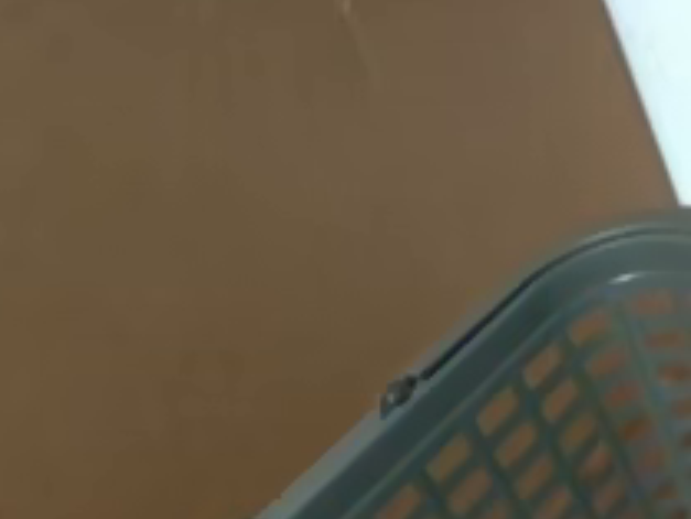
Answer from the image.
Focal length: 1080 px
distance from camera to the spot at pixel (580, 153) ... 78.5 cm
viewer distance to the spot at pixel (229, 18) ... 60.8 cm
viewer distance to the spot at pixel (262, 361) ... 63.2 cm
